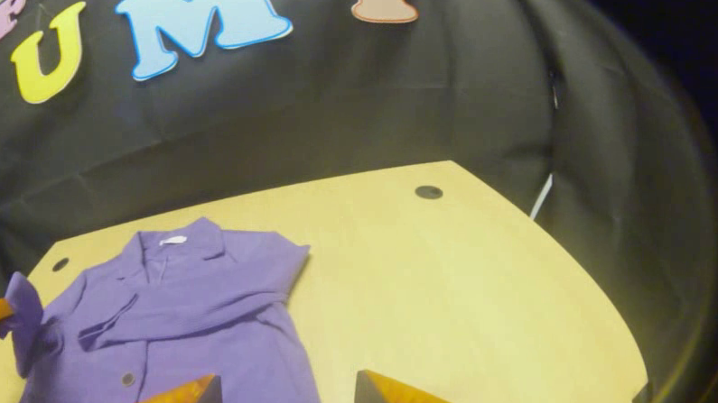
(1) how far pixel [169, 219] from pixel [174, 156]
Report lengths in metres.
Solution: Roughly 0.162 m
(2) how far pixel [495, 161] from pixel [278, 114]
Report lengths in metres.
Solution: Roughly 0.508 m
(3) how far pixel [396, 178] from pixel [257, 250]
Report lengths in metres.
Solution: Roughly 0.352 m
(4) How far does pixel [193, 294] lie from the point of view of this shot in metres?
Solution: Roughly 0.306 m
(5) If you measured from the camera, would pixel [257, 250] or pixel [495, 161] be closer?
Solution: Pixel [257, 250]
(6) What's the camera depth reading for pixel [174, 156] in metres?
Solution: Roughly 0.513 m
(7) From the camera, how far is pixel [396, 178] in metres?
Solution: Roughly 0.629 m
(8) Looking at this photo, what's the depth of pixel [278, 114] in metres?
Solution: Roughly 0.531 m
